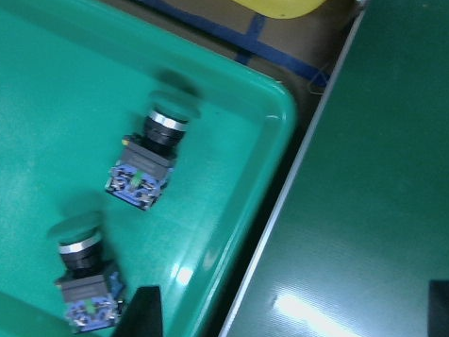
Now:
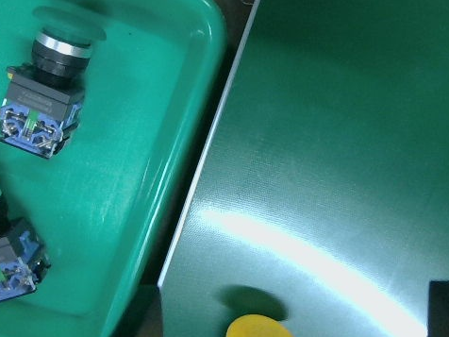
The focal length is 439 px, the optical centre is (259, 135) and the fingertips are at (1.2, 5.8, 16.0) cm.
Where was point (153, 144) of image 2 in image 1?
[226, 205]
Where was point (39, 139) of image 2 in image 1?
[139, 194]
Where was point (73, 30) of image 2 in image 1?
[177, 109]
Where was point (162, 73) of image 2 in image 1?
[240, 146]
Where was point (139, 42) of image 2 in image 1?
[223, 120]
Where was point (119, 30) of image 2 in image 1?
[209, 110]
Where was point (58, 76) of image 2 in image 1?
[161, 145]
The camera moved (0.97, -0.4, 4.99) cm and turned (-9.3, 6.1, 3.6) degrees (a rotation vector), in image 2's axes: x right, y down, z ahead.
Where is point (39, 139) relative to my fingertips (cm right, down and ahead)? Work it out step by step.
In image 1: (139, 194)
Lens distortion: small
Without the rotation = (139, 194) rotated by (9.3, -6.1, -3.6) degrees = (90, 132)
Disparity in x = 90 - 39 = 51 px
Pixels from centre = 90 - 259 = -169 px
Depth = (focal length * move right - pixels from centre * move ahead) / disparity = (439 * 0.97 - (-169) * 4.99) / 51 = (425.83 - (-843.31)) / 51 = 1269.14 / 51 = 24.9 cm
Right of the camera = (x - centre x) * depth / focal length = (39 - 259) * 24.9 / 439 = -12.5 cm
Down from the camera = (y - centre y) * depth / focal length = (139 - 135) * 24.9 / 439 = 0.2 cm
Offset = (right, down, depth) - fingertips = (-12.5, 0.2, 24.9) - (1.2, 5.8, 16.0) = (-13.7, -5.6, 8.9) cm
Between the fingers? no
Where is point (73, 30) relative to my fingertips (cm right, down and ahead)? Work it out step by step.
In image 1: (177, 109)
Lens distortion: small
Without the rotation = (177, 109) rotated by (9.3, -6.1, -3.6) degrees = (121, 41)
Disparity in x = 121 - 73 = 48 px
Pixels from centre = 121 - 259 = -138 px
Depth = (focal length * move right - pixels from centre * move ahead) / disparity = (439 * 0.97 - (-138) * 4.99) / 48 = (425.83 - (-688.62)) / 48 = 1114.45 / 48 = 23.2 cm
Right of the camera = (x - centre x) * depth / focal length = (73 - 259) * 23.2 / 439 = -9.8 cm
Down from the camera = (y - centre y) * depth / focal length = (30 - 135) * 23.2 / 439 = -5.5 cm
Offset = (right, down, depth) - fingertips = (-9.8, -5.5, 23.2) - (1.2, 5.8, 16.0) = (-11.0, -11.3, 7.2) cm
Between the fingers? no
